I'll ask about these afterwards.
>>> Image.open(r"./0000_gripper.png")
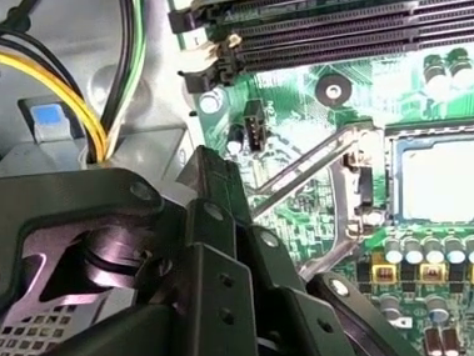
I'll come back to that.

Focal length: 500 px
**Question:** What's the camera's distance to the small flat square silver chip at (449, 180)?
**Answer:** 7.2 in

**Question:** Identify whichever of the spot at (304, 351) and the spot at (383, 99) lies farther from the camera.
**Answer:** the spot at (383, 99)

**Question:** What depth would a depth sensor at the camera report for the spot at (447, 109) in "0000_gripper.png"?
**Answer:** 6.9 in

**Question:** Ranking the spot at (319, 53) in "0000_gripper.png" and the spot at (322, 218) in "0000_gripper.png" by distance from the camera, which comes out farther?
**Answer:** the spot at (322, 218) in "0000_gripper.png"

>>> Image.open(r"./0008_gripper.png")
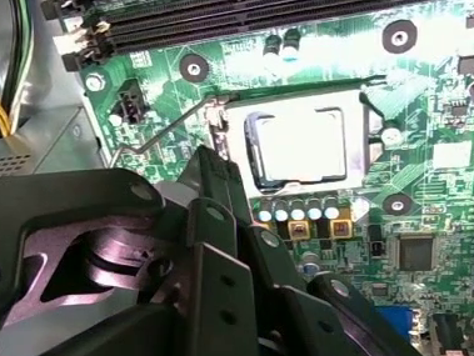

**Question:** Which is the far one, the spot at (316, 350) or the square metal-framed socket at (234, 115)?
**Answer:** the square metal-framed socket at (234, 115)

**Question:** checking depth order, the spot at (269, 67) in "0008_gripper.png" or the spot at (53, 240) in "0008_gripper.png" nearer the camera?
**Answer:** the spot at (53, 240) in "0008_gripper.png"

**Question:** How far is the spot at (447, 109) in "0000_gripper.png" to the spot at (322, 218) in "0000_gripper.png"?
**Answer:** 2.5 in

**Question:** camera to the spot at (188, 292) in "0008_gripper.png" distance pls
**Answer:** 3.4 in

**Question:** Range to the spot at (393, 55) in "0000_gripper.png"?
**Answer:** 6.6 in

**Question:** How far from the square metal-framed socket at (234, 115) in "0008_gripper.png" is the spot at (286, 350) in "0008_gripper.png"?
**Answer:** 4.9 in

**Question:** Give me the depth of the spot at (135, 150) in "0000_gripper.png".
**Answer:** 7.7 in

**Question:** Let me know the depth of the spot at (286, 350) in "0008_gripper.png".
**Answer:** 3.7 in

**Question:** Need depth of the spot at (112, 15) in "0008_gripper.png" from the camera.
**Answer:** 7.3 in

